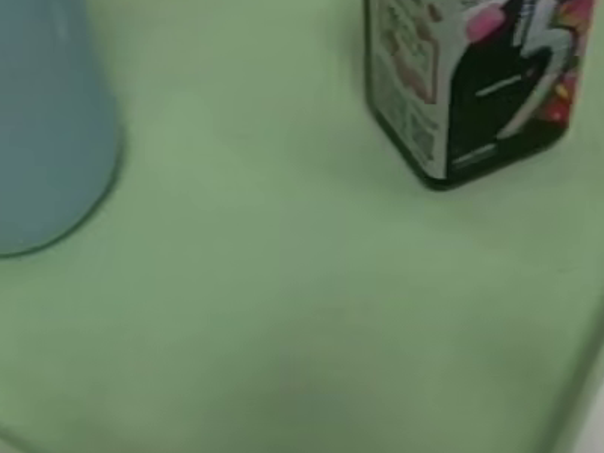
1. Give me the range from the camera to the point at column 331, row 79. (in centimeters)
29.0 centimeters
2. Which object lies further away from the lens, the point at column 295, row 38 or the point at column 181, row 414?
the point at column 295, row 38
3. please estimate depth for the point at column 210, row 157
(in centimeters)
27.7 centimeters
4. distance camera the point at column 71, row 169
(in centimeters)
24.8 centimeters
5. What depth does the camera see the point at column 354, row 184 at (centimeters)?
26.7 centimeters
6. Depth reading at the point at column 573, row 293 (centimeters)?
24.2 centimeters
